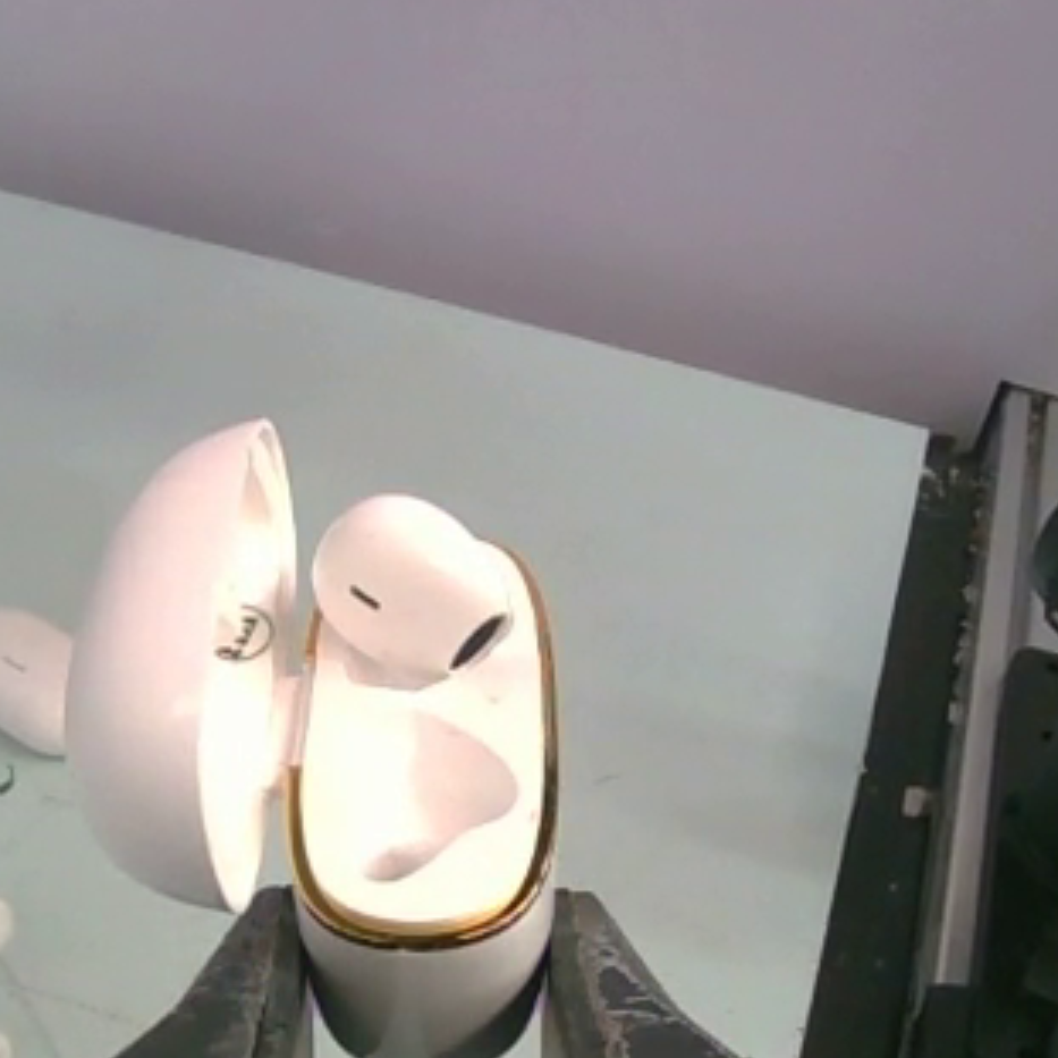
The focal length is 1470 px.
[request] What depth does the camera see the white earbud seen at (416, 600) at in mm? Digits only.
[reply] 132
